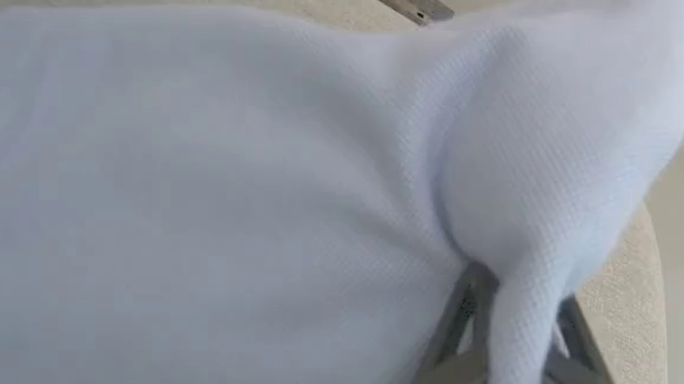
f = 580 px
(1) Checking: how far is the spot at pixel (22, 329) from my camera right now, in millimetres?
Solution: 162
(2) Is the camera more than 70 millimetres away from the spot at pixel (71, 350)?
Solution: Yes.
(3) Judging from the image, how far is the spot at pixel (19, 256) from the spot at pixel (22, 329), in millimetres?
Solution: 19
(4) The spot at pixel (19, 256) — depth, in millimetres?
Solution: 169
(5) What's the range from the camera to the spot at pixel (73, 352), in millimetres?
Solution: 158
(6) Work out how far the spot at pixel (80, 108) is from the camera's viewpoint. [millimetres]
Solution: 183
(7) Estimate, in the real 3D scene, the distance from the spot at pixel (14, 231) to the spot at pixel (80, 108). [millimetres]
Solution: 37
